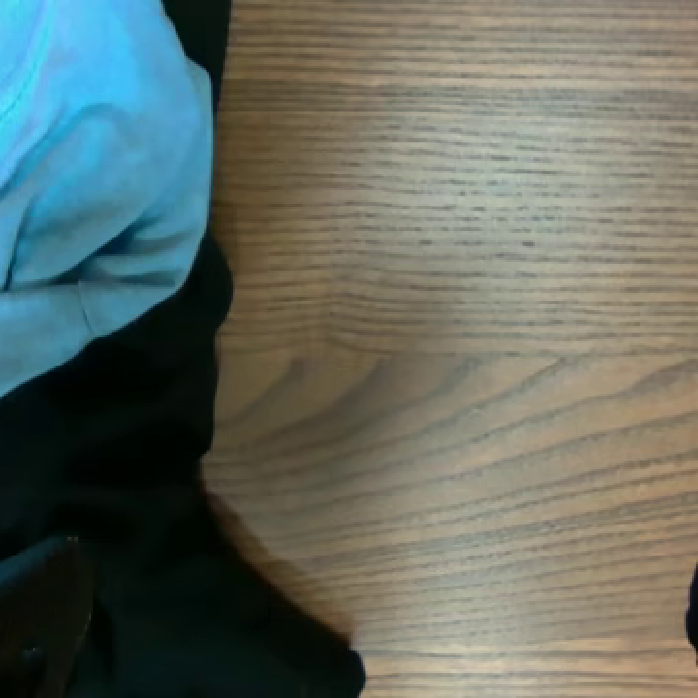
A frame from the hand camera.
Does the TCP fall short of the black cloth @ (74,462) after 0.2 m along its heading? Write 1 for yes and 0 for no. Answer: 0
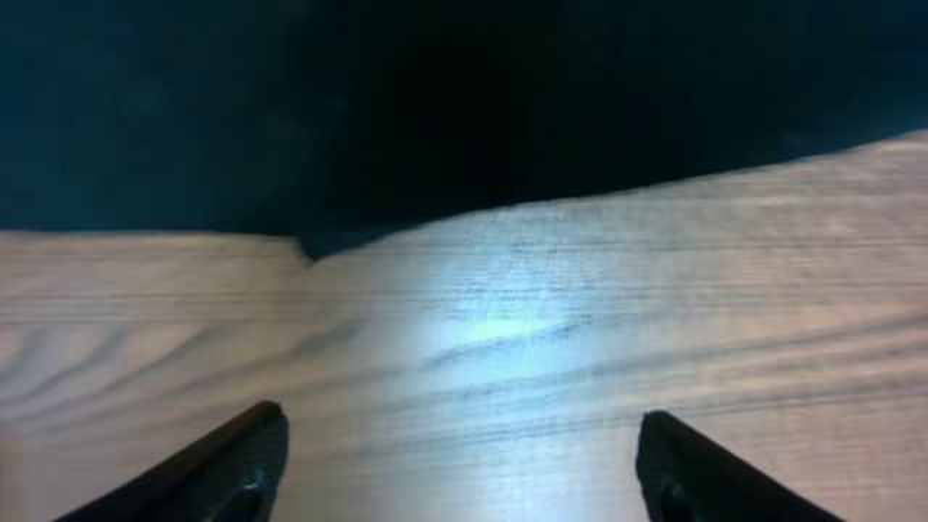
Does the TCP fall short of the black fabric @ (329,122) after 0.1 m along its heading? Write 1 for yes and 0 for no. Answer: 0
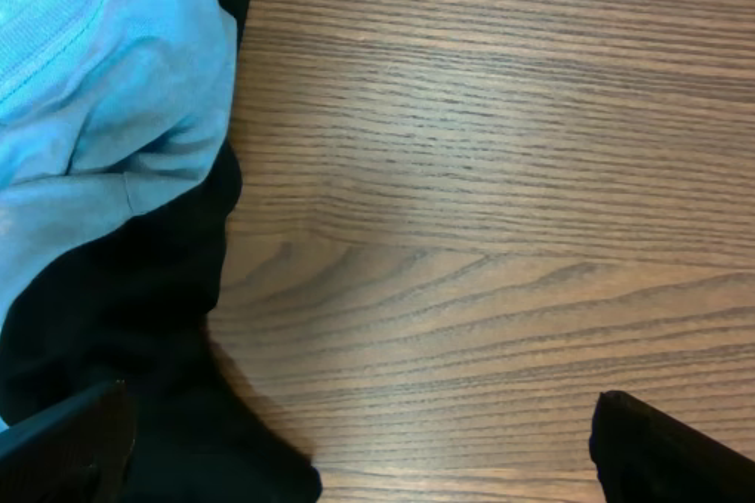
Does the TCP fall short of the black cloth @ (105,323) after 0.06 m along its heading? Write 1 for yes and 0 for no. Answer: 1
